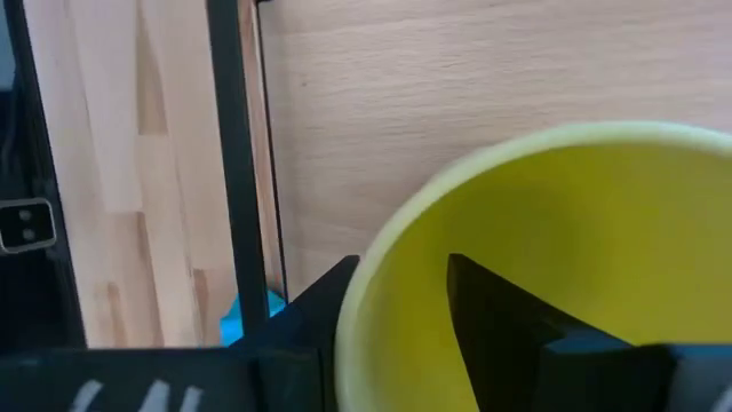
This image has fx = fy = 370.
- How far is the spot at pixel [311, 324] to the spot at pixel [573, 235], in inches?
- ~4.6 in
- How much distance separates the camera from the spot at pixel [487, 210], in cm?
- ~14.6 cm
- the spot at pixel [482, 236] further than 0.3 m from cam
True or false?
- false
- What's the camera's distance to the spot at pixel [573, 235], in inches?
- ~5.6 in
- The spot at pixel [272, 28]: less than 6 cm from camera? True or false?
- false
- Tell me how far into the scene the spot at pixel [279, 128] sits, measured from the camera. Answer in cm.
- ~15.6 cm
